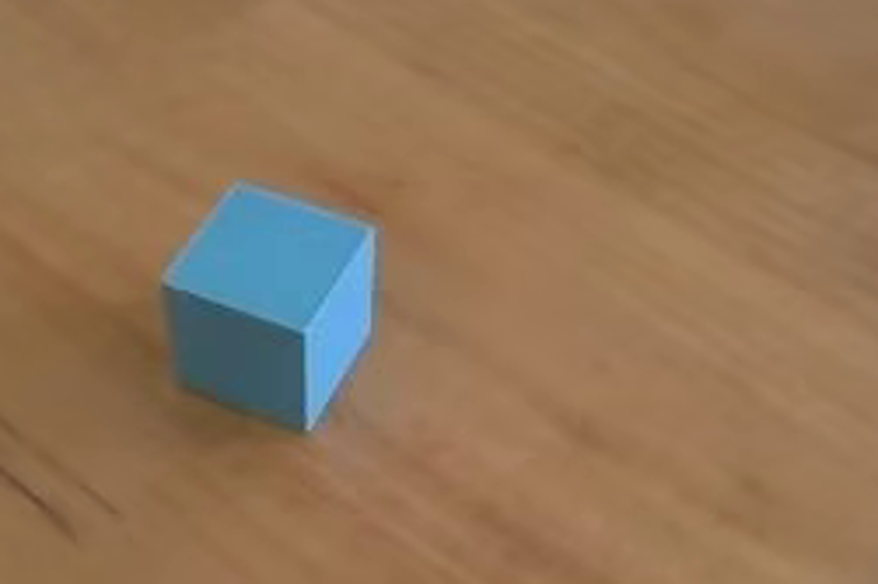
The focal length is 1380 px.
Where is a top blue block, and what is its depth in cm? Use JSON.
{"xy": [267, 257], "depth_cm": 25.6}
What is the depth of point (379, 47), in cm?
34.3
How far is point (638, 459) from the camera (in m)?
0.27
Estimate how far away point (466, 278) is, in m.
0.30
